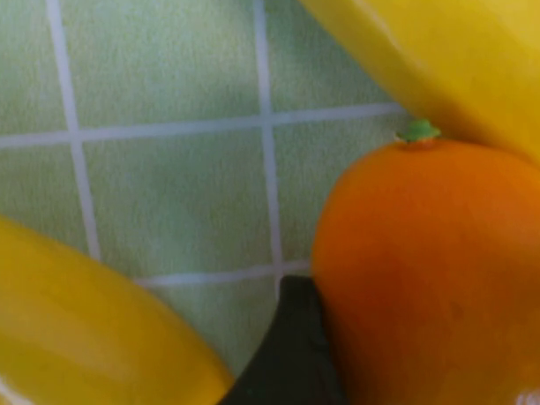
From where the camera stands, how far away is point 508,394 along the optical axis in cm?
8.1

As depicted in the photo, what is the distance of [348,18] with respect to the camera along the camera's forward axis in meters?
0.12

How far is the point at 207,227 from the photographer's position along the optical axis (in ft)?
0.46

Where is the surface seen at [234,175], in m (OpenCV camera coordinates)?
(-0.009, -0.007, 0.139)

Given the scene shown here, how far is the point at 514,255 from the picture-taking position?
0.09 m

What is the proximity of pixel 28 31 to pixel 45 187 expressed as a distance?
0.04 m

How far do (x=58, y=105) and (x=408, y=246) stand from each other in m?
0.09

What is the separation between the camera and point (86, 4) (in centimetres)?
12.7

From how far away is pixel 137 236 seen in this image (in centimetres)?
14.0

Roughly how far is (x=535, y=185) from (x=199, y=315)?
90 millimetres

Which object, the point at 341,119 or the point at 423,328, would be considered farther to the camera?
the point at 341,119

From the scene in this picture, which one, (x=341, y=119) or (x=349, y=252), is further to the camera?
(x=341, y=119)

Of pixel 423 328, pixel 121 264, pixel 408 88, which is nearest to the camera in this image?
pixel 423 328

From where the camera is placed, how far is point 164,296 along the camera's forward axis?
144mm

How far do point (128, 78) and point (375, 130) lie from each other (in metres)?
0.06

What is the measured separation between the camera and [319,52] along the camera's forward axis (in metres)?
0.14

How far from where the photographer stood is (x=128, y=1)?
12.8cm

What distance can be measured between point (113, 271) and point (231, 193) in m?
0.04

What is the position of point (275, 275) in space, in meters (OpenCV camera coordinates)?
(0.002, 0.020, 0.145)

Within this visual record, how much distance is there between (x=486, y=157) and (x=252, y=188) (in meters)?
0.06

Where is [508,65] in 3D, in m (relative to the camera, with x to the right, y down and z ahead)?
(0.050, -0.029, 0.115)

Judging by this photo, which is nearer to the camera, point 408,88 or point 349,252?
point 349,252

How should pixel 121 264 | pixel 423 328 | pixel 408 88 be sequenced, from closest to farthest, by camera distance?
pixel 423 328 → pixel 408 88 → pixel 121 264
